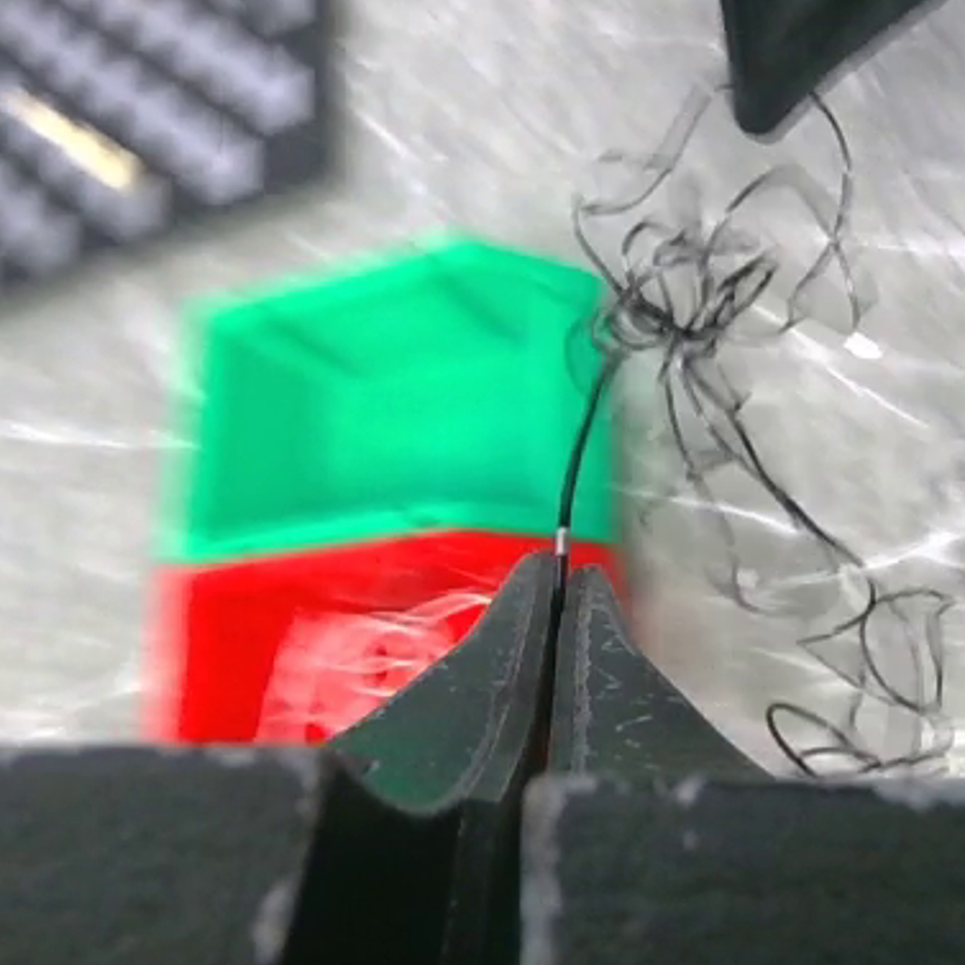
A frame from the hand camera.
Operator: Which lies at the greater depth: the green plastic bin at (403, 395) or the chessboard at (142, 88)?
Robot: The chessboard, I'd say.
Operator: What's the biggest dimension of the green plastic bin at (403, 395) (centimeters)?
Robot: It's 17.9 centimeters long.
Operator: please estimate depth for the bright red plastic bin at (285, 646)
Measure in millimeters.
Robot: I'd estimate 445 millimeters.
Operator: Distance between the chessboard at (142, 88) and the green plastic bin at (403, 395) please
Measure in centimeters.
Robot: roughly 30.4 centimeters
